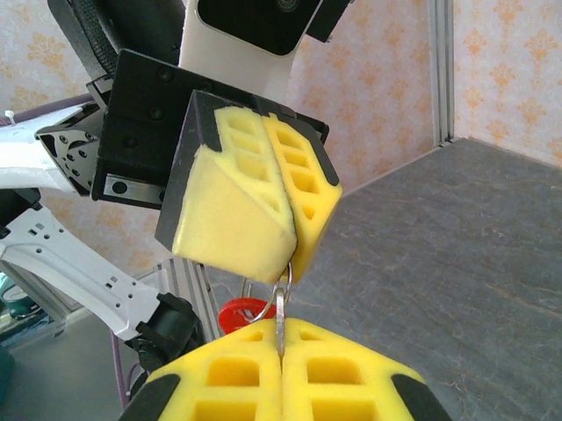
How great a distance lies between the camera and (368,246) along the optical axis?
2.122 feet

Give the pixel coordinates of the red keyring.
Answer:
(241, 313)

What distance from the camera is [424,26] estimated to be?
76.9 cm

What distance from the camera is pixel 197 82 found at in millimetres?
134

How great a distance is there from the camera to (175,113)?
13.7 centimetres

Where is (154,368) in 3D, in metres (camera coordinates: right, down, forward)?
(-0.171, 0.213, 0.450)

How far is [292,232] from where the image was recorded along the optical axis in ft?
0.289

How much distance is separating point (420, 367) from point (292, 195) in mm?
440

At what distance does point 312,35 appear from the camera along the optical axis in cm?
14.5

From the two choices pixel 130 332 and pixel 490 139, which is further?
pixel 490 139

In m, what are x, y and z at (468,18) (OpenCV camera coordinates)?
(0.390, -0.401, 0.720)

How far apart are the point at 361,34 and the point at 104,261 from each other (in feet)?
2.152

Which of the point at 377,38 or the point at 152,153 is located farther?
the point at 377,38

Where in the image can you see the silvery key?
(281, 309)

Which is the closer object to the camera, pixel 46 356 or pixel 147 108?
pixel 147 108

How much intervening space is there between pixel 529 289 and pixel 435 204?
240 millimetres

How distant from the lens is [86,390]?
56.6cm

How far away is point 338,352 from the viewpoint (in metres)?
0.073

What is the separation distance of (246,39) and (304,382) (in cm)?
12.2
